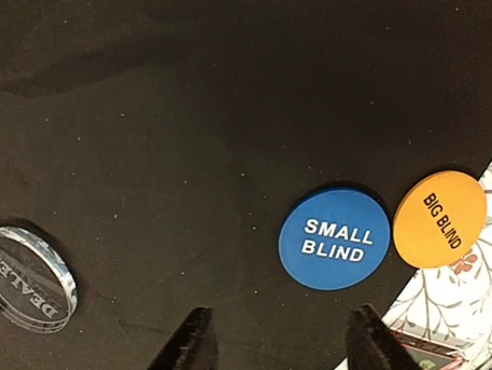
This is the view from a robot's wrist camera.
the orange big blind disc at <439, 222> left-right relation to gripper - right
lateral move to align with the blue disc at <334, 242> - right: 2.3 centimeters
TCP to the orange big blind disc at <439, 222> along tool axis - 5.6 centimeters
